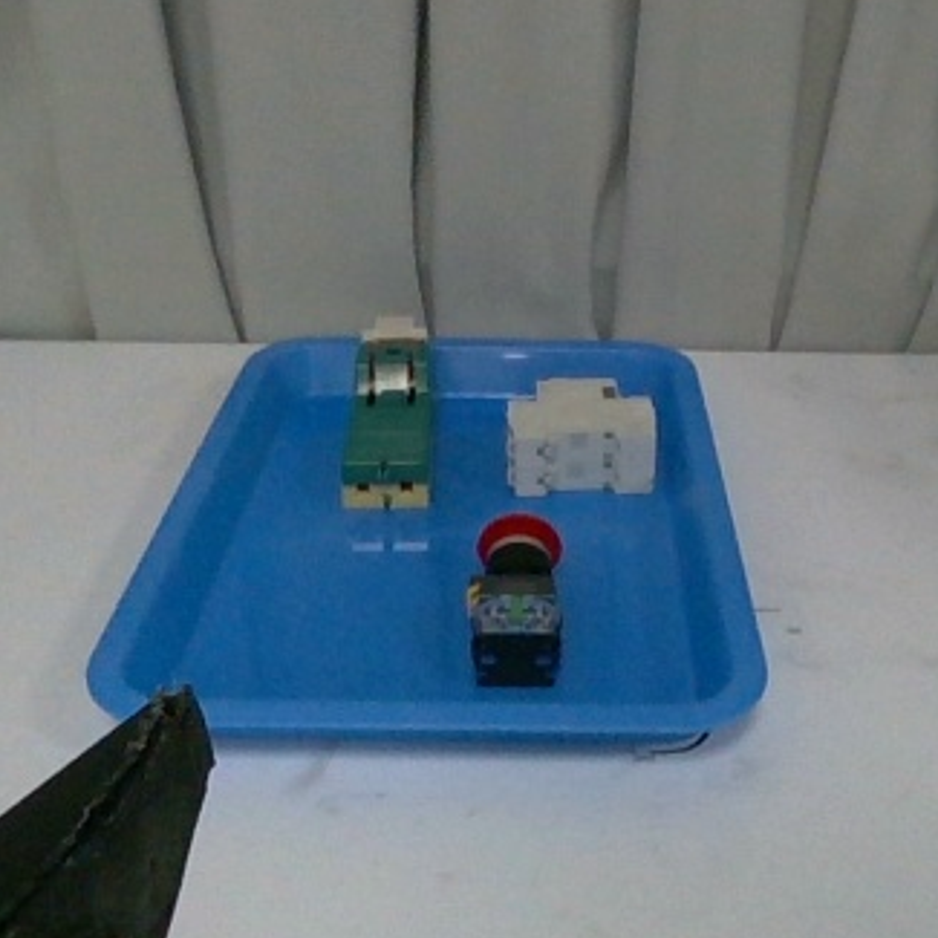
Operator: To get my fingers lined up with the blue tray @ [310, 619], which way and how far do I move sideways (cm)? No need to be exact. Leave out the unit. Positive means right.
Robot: -12
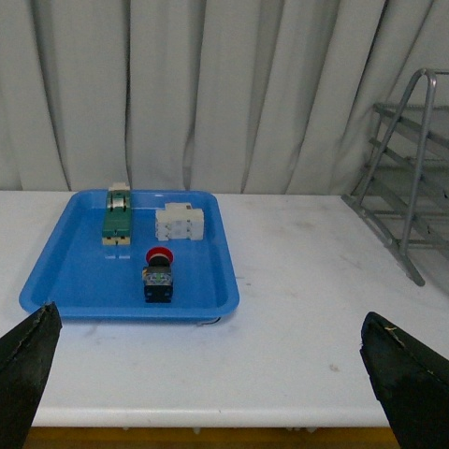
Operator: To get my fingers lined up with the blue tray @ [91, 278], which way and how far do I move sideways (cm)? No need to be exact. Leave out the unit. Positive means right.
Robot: -12
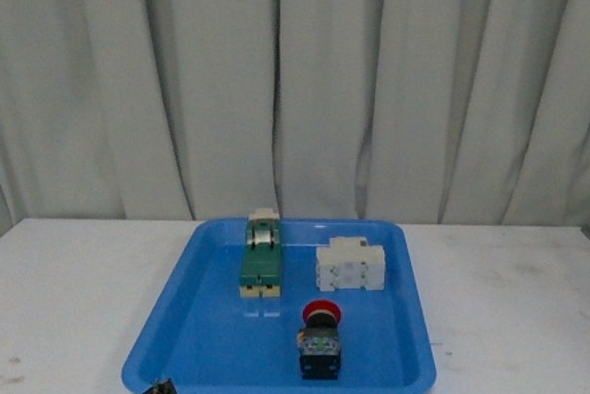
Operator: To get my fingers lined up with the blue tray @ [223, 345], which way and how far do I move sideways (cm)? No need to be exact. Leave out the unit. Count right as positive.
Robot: -12
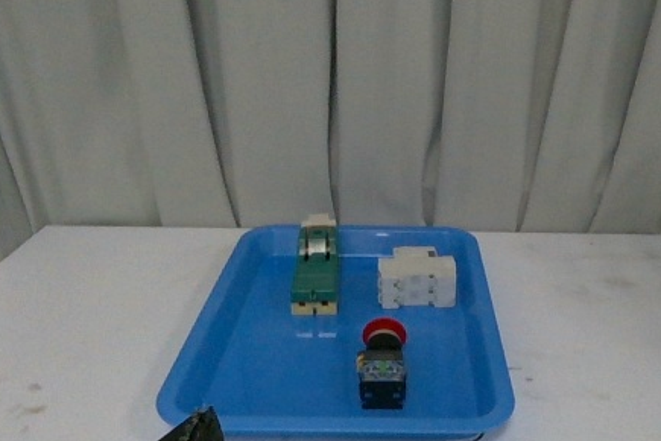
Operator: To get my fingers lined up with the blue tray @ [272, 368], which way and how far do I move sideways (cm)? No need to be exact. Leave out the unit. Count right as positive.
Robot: -12
